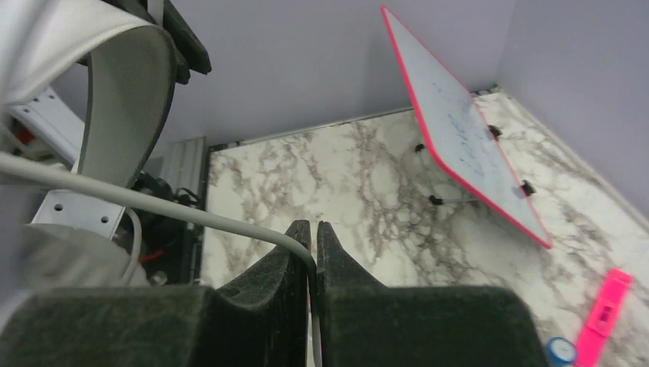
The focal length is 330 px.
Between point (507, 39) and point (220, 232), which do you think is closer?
point (220, 232)

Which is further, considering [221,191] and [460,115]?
[221,191]

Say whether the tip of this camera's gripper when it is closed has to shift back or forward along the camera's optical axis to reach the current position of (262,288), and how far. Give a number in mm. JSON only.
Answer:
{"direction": "back", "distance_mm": 75}

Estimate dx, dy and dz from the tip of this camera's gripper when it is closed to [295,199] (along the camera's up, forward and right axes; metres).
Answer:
(-0.009, 0.492, -0.055)

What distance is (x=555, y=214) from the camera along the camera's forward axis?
1.803ft

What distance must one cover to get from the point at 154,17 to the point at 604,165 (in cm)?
71.8

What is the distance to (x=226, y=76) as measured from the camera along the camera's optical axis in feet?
2.33

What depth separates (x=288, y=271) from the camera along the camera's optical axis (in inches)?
3.44

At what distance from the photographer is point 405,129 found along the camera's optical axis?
0.74 m

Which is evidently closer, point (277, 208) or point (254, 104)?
point (277, 208)

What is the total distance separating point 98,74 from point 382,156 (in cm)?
55.6

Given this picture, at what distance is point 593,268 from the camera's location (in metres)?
0.48

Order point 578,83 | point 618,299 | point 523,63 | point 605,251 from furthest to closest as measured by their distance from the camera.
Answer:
point 523,63, point 578,83, point 605,251, point 618,299

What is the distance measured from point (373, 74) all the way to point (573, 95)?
0.40 metres

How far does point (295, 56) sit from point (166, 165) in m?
0.38

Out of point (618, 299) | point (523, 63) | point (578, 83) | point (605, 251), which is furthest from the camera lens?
point (523, 63)

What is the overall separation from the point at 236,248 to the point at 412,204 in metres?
0.32

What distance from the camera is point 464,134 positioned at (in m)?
0.49

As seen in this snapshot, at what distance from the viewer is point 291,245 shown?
0.11 m

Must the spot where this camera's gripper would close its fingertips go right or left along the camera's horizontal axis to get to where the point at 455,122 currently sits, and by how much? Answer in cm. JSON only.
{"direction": "right", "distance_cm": 19.8}

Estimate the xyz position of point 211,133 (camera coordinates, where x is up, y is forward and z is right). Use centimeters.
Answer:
(12.7, 80.5, -27.9)

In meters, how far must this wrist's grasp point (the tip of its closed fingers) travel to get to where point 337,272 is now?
0.06

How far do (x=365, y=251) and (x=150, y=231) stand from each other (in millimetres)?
365

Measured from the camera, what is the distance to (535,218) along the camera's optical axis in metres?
0.52

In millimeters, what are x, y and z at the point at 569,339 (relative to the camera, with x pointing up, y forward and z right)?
(-198, 423, 314)

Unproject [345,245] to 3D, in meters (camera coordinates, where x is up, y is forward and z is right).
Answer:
(-0.101, 0.560, 0.032)

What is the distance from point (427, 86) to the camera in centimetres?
48.9
